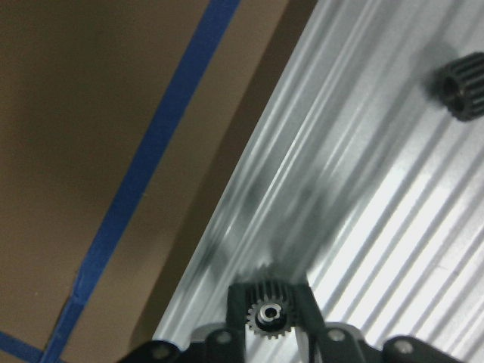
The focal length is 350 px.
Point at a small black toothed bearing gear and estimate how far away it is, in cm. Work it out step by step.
Pixel: (463, 76)
Endpoints: (461, 57), (461, 119)
Size in pixels = 119 − 57 = 62 px
Real size ≈ 2.1 cm
Depth = focal length × real size ÷ size in pixels = 350 × 2.1 ÷ 62 = 11.9 cm
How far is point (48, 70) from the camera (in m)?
0.137
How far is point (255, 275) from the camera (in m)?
0.155
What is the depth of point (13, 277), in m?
0.160
